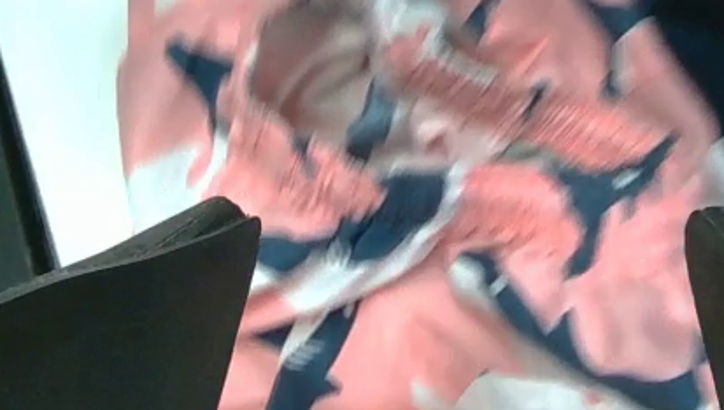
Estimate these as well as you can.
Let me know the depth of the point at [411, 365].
25.2 cm.
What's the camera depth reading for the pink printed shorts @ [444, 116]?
26.0 cm.
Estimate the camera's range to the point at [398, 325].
25.5 cm.
